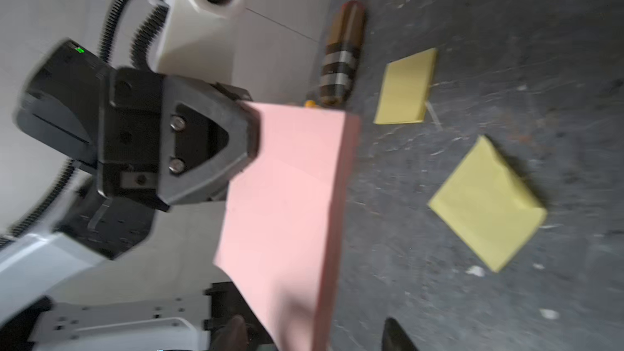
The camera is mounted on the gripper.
> Is the thin pink page less than 0.07 metres from where the fingers end? Answer yes or no.
Yes.
